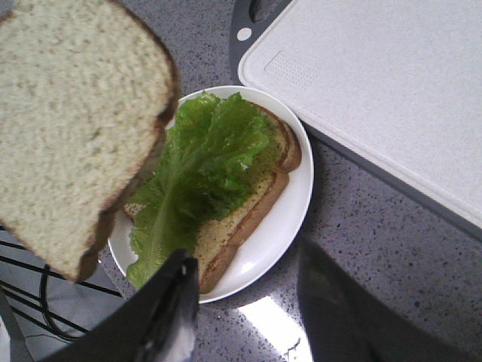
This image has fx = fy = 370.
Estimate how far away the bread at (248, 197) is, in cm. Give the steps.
True size ≈ 13.9 cm
Edge pixels: (203, 293), (284, 122)
Apparent size = √((284 − 203)² + (293 − 122)²) = 189 px
Distance from the camera = focal length × true size / apparent size = 370 × 13.9 / 189 = 27.2 cm
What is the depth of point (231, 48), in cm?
36.6
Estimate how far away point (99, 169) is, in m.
0.127
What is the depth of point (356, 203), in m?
0.263
